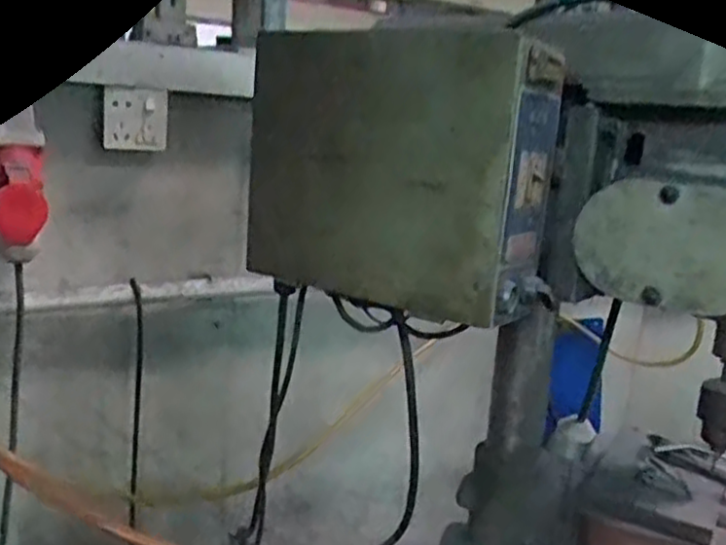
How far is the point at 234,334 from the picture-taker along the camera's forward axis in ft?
4.035

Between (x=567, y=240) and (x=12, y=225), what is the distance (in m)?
0.679

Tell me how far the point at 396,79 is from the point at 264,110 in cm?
16.7

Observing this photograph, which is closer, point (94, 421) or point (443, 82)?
point (443, 82)

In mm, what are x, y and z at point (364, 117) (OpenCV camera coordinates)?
(1, -146, 683)

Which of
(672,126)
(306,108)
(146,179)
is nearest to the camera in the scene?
(672,126)

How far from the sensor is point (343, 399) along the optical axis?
4.418ft

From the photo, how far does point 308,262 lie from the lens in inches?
30.47

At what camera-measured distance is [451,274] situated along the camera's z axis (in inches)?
26.27

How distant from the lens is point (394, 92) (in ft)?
2.195

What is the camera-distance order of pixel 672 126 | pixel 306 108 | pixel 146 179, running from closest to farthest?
1. pixel 672 126
2. pixel 306 108
3. pixel 146 179

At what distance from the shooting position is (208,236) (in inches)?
43.31

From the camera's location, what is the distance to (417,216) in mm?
669

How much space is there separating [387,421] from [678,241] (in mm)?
766

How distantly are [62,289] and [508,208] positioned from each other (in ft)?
2.120

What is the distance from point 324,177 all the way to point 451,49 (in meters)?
0.177

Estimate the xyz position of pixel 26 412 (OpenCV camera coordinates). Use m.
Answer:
(-0.466, 0.194, 1.011)

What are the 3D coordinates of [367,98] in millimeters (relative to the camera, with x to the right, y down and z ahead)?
(4, -163, 684)

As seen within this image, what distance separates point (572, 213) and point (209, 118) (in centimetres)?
54.8

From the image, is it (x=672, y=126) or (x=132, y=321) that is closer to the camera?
(x=672, y=126)

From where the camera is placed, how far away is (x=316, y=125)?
0.717m

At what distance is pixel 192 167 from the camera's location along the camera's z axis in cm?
106.1

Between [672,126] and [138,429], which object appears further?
[138,429]
